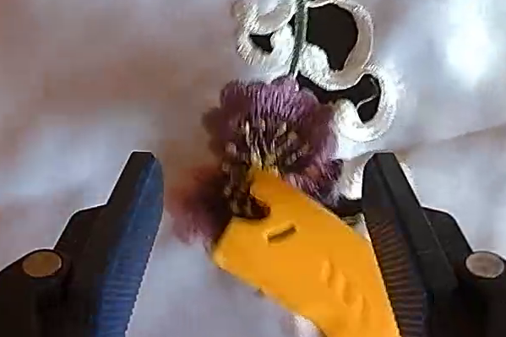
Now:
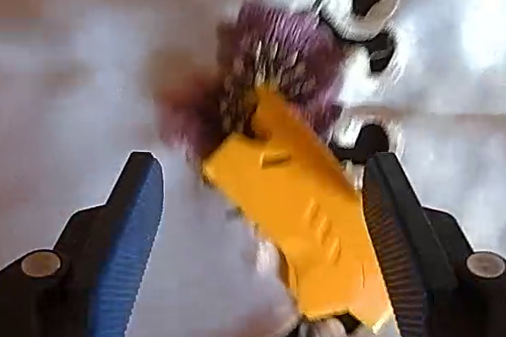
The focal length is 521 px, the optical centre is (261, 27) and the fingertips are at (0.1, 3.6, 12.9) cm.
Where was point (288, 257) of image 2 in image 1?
[318, 321]
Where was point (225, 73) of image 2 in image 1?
[221, 160]
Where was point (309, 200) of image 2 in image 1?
[323, 263]
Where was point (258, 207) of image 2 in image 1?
[276, 282]
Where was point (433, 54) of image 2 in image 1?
[421, 84]
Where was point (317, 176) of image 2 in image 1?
[325, 238]
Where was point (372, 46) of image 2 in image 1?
[356, 95]
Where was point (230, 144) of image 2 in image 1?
[232, 228]
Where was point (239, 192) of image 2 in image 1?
[253, 272]
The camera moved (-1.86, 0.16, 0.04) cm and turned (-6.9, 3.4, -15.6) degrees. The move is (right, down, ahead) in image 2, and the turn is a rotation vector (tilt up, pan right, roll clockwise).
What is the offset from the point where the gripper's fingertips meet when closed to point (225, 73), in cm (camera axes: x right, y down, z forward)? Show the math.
Same point in image 1: (221, 160)
Lens distortion: small
With the camera's turn undone = (221, 160) rotated by (6.9, -3.4, 15.6) degrees = (166, 77)
Disparity in x = 166 − 225 = -59 px
Pixels from centre = 166 − 261 = -95 px
Depth = (focal length × move right − pixels from centre × move ahead) ÷ disparity = (521 × (-1.86) − (-95) × 0.04) ÷ (-59) = (-969.06 − (-3.8)) ÷ (-59) = -965.26 ÷ (-59) = 16.4 cm
Right of the camera = (x − centre x) × depth ÷ focal length = (225 − 261) × 16.4 ÷ 521 = -1.1 cm
Down from the camera = (y − centre y) × depth ÷ focal length = (73 − 27) × 16.4 ÷ 521 = 1.4 cm
Offset = (right, down, depth) − fingertips = (-1.1, 1.4, 16.4) − (0.1, 3.6, 12.9) = (-1.2, -2.2, 3.5) cm
Would the fingertips close on that exact spot? no
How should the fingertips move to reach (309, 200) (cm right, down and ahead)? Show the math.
Same point in image 1: (323, 263)
Lens distortion: large, but it mostly cancels out here
With the camera's turn undone = (323, 263) rotated by (6.9, -3.4, 15.6) degrees = (236, 195)
Disparity in x = 236 − 309 = -73 px
Pixels from centre = 236 − 261 = -25 px
Depth = (focal length × move right − pixels from centre × move ahead) ÷ disparity = (521 × (-1.86) − (-25) × 0.04) ÷ (-73) = (-969.06 − (-1)) ÷ (-73) = -968.06 ÷ (-73) = 13.3 cm
Right of the camera ≈ 1.3 cm
Down from the camera ≈ 4.6 cm
Offset = (right, down, depth) − fingertips = (1.3, 4.6, 13.3) − (0.1, 3.6, 12.9) = (1.2, 1.0, 0.4) cm
Would the fingertips close on that exact spot? maybe
